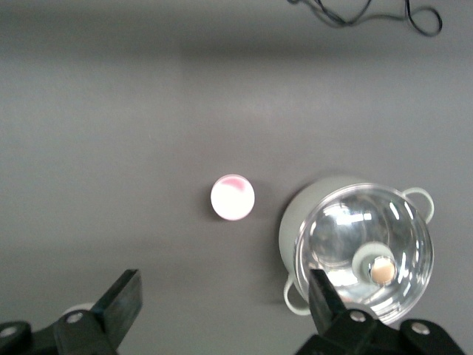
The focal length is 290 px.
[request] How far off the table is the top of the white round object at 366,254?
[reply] 7.4 inches.
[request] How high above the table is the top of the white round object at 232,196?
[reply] 2.9 inches.
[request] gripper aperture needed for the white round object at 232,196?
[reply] 3.1 inches.
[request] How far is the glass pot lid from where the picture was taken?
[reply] 22.7 inches.
